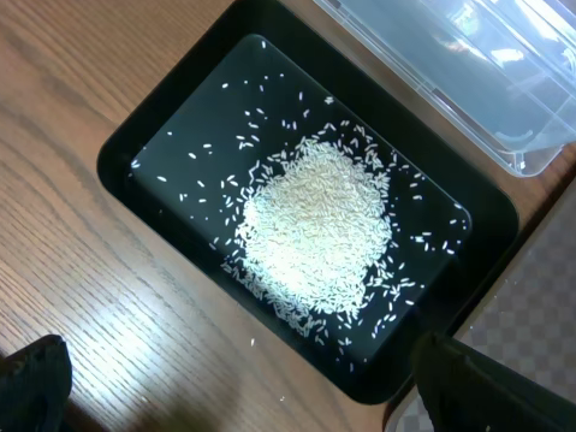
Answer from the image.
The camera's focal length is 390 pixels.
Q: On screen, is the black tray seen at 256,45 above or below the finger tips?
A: above
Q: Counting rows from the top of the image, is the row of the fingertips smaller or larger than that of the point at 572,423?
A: smaller
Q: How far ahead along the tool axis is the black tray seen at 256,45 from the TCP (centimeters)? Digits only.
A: 28.0
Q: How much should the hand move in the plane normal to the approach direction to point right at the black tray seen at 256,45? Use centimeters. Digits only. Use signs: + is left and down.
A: (-1.4, -5.8)
